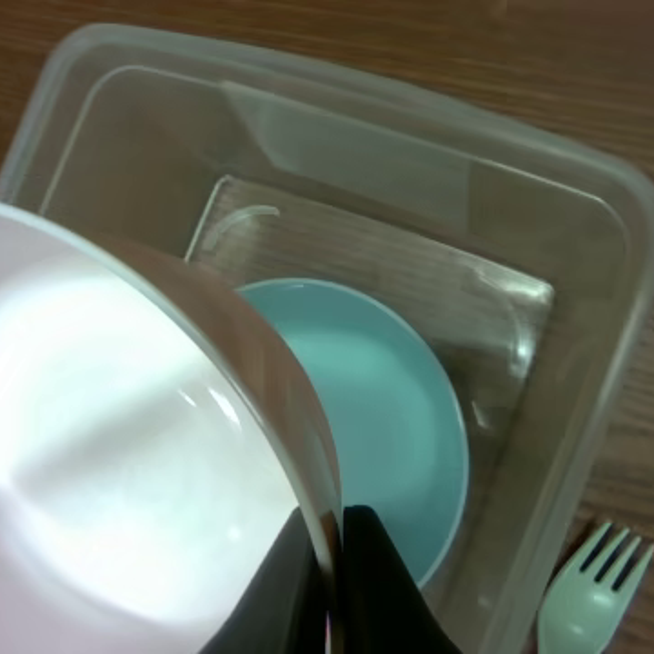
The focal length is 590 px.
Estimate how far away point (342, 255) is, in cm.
25.4
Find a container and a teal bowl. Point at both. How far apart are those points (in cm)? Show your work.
Container: pixel (169, 115), depth ≈ 21.0 cm
Teal bowl: pixel (371, 364), depth ≈ 19.6 cm
Gap in the image plane ≈ 11.3 cm
Depth gap = 21.0 − 19.6 = 1.4 cm
Total distance = √(gap in the image plane² + depth gap²) = √(11.3² + 1.4²) = 11.4 cm
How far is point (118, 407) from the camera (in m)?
0.134
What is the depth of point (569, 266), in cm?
21.4
